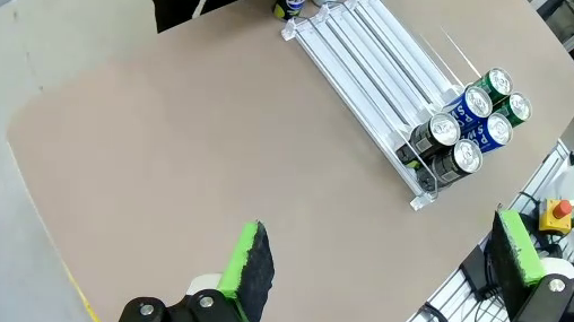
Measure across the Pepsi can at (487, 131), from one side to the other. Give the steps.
Physical span ~ 4.5 cm
Edge pixels: (481, 122), (499, 146)
Apparent span = sqrt((499 - 481)**2 + (146 - 122)**2) = 30 px
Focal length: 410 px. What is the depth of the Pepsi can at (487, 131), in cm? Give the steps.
Depth = focal length * physical span / apparent span = 410 * 4.5 / 30 = 61.5 cm
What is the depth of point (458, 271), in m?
0.80
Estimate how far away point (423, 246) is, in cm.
63.4
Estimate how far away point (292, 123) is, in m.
0.64
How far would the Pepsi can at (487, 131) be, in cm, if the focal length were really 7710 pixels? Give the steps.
Depth = focal length * physical span / apparent span = 7710 * 4.5 / 30 = 1156.5 cm
